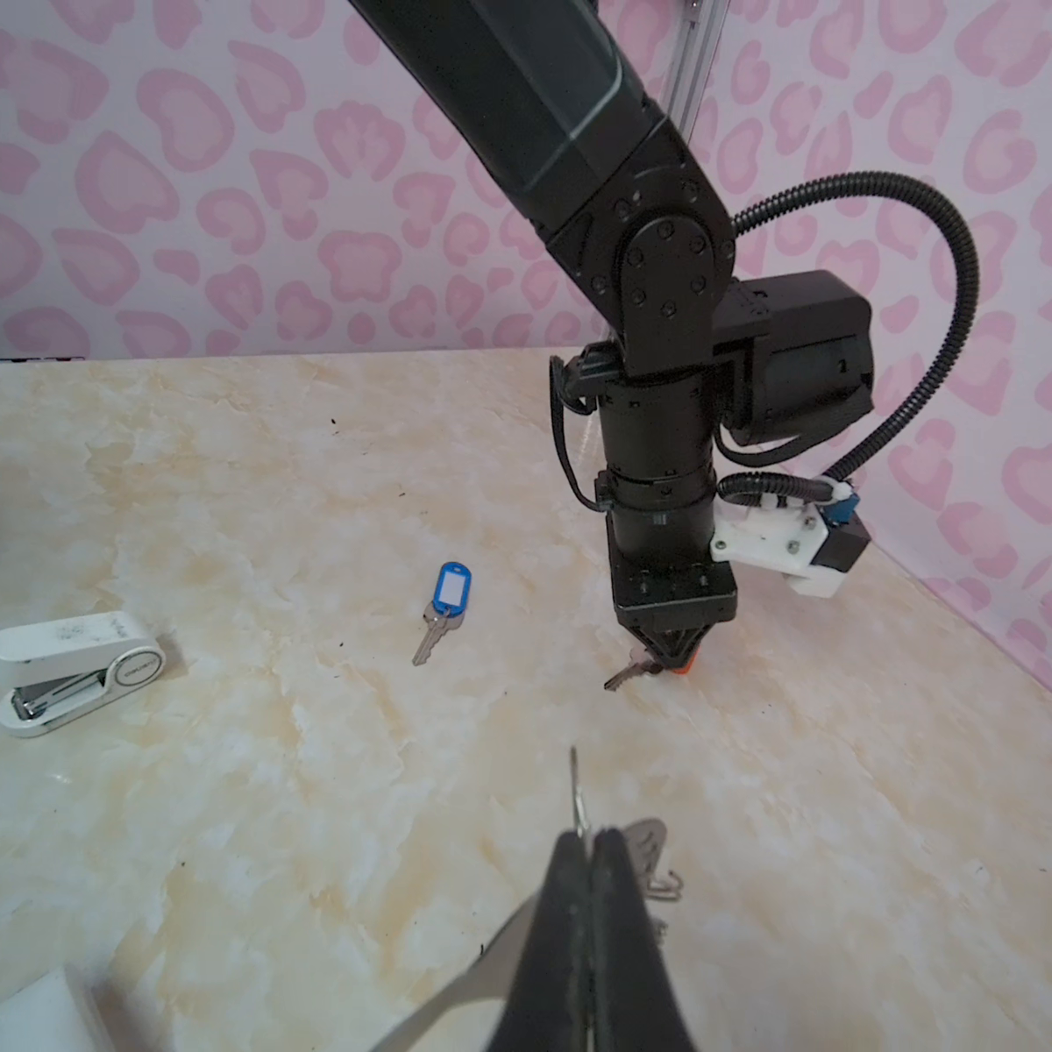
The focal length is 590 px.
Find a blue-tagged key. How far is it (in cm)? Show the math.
Location: (442, 615)
Edges: (425, 663), (462, 564)
Span in the image = √((462 - 425)² + (663 - 564)²) = 106 px
Real span ≈ 7.5 cm
Distance from the camera = focal length × real span / span in the image = 590 × 7.5 / 106 = 41.7 cm
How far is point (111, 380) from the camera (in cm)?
49.4
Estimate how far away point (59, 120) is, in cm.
48.1
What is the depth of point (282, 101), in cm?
54.6
